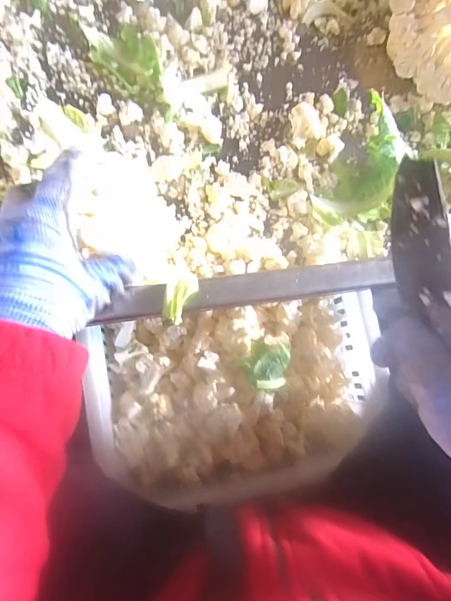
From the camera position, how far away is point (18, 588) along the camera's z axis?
191mm

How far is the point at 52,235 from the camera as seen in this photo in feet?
0.754

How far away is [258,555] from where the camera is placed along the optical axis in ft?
0.912

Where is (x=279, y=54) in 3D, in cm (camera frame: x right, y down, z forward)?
(5.2, -22.9, 37.8)

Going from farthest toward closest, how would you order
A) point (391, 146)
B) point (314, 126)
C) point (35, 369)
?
1. point (314, 126)
2. point (391, 146)
3. point (35, 369)

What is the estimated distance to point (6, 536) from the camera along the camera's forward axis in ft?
0.619

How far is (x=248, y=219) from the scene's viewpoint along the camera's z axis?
1.123 feet

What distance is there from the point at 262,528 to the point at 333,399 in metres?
0.257

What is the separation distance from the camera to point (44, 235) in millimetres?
226

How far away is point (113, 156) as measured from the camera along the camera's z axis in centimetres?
34.3

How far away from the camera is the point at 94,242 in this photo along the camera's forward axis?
0.284 metres

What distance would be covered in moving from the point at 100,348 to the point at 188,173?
239 mm

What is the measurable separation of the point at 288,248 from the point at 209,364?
18.8 cm

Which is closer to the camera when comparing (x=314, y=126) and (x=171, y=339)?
(x=314, y=126)

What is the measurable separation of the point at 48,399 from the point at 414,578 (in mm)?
292

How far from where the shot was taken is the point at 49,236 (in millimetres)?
228

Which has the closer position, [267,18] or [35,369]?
[35,369]

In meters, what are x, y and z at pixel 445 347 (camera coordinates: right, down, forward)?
(0.109, 0.024, 0.185)

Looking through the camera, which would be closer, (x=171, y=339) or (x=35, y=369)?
(x=35, y=369)

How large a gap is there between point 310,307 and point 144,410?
0.830 feet

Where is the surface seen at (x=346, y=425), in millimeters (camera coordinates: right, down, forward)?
(162, 168, 499)

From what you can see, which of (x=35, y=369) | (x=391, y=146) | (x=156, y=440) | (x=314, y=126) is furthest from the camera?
(x=156, y=440)

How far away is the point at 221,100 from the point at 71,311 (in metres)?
0.249
